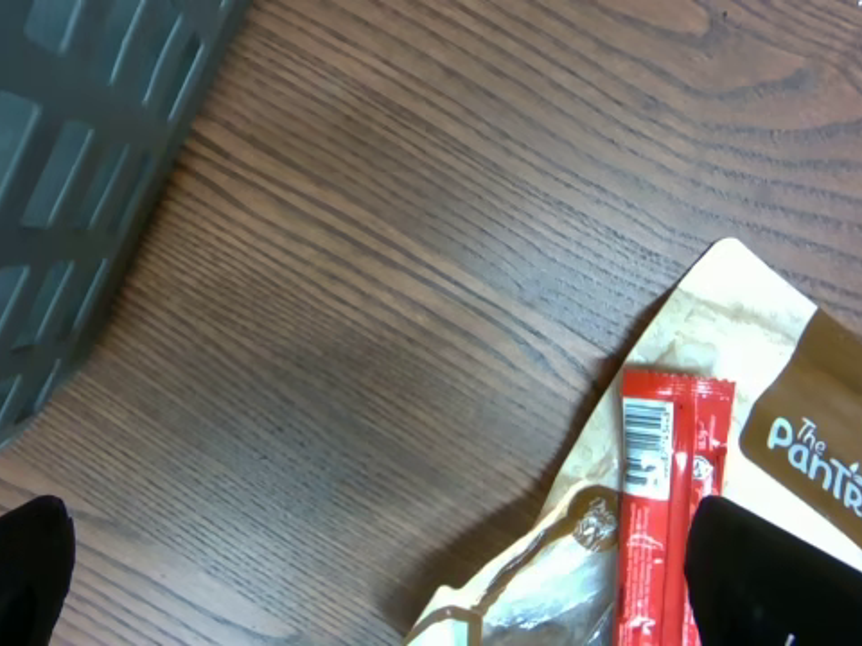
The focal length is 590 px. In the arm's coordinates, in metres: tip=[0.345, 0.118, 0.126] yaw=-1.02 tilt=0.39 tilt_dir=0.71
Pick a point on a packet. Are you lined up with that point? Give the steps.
Packet: at (832, 467)
Going straight down, the gripper lands at: (391, 388)
Error right in the image ≈ 0.151 m
Error up in the image ≈ -0.020 m
Image right, in the arm's axes = (cos(yaw), sin(yaw)) = (cos(-1.02), sin(-1.02)) = (0.523, -0.852)
Image up, in the arm's axes = (-sin(yaw), cos(yaw)) = (0.852, 0.523)
Move = error right × image right + error up × image up = 0.151 × (0.523, -0.852) + (-0.020) × (0.852, 0.523) = (0.062, -0.139) m
Target = tip + move = (0.345, 0.118) + (0.062, -0.139) = (0.407, -0.021) m
Distance to move = √(0.062² + (-0.139)²) = 0.152 m
Lined up (within 0.02 m)? 0.152 ≥ 0.02, so no
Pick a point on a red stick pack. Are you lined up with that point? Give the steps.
Red stick pack: at (677, 404)
Going straight down, the gripper lands at: (391, 388)
Error right in the image ≈ 0.096 m
Error up in the image ≈ 0.001 m
Image right, in the arm's axes = (cos(yaw), sin(yaw)) = (cos(-1.02), sin(-1.02)) = (0.523, -0.852)
Image up, in the arm's axes = (-sin(yaw), cos(yaw)) = (0.852, 0.523)
Move = error right × image right + error up × image up = 0.096 × (0.523, -0.852) + 0.001 × (0.852, 0.523) = (0.051, -0.081) m
Target = tip + move = (0.345, 0.118) + (0.051, -0.081) = (0.396, 0.037) m
Distance to move = √(0.051² + (-0.081)²) = 0.096 m
Lined up (within 0.02 m)? 0.096 ≥ 0.02, so no
